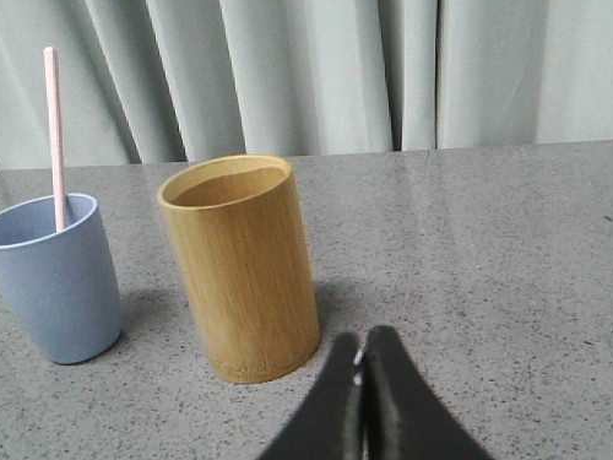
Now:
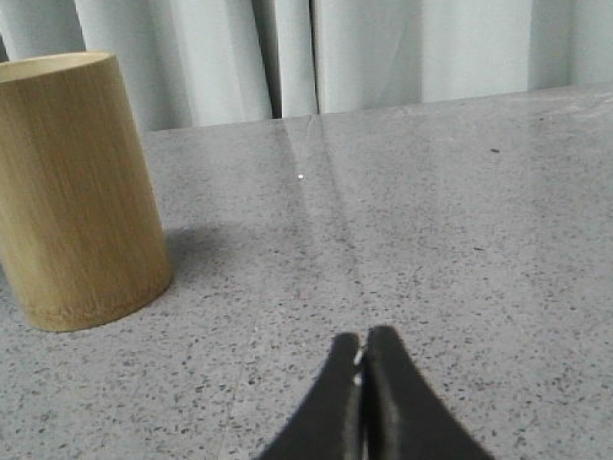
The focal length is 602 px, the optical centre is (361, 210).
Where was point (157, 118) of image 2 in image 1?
[289, 141]
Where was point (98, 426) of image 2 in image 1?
out of view
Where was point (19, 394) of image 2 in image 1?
[215, 442]
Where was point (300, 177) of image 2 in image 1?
[422, 231]
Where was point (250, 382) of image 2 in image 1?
hidden
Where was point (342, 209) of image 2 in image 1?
[462, 275]
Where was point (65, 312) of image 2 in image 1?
[244, 369]
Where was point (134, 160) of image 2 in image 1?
[301, 253]
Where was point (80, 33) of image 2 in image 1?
[228, 63]
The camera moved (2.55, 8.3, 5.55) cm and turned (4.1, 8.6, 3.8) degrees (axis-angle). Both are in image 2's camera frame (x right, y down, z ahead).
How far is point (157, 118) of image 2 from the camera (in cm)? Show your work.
Match in image 1: (289, 141)
Lens distortion: small
Without the rotation = (289, 141) rotated by (-4.1, -8.6, -3.8) degrees = (192, 191)
Disparity in y = 191 - 118 = 73 px
Pixels from centre = 191 - 210 = -19 px
Depth = (focal length · move down - pixels from centre · move ahead) / disparity = (602 · 8.3 - (-19) · 5.55) / 73 = (4996.6 - (-105.45)) / 73 = 5102.05 / 73 = 69.9 cm
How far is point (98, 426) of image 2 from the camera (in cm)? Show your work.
Match in image 1: out of view, so can't triangulate
Estimated depth ≈ 24.3 cm
